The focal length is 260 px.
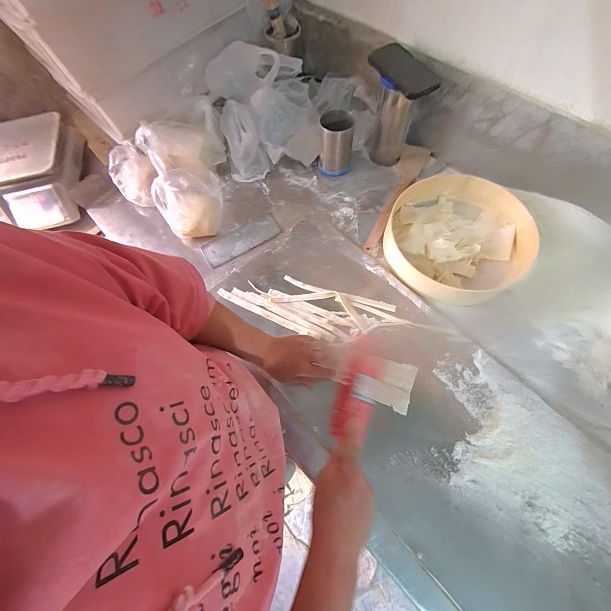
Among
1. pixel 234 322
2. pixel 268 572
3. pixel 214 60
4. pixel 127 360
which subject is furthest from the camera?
pixel 214 60

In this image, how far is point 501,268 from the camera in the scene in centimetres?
59.4

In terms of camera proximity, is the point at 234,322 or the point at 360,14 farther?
the point at 360,14

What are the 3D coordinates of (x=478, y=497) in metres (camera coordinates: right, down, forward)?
(0.286, 0.317, 0.436)

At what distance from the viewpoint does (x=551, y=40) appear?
461 mm

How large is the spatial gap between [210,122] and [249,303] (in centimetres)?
53.6

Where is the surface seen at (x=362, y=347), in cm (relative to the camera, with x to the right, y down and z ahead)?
(11.4, 8.4, 52.9)

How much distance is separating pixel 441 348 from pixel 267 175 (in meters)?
0.621

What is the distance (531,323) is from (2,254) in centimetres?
76.7

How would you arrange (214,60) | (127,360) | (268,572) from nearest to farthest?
(127,360) → (268,572) → (214,60)

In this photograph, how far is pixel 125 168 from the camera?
0.647m

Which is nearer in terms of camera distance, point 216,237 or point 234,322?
point 234,322

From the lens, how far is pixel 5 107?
74.4 centimetres

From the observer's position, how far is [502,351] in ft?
1.765

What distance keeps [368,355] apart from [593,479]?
40.9cm

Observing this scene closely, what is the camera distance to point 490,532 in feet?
1.376

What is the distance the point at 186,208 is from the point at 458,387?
661 millimetres

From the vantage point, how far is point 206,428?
222mm

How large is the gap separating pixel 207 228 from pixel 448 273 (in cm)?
56.9

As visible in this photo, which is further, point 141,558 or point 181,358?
point 181,358

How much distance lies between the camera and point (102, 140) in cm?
95.4

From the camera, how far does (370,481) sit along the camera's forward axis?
0.453m

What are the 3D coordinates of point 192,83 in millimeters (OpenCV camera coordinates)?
(-288, -565, 671)
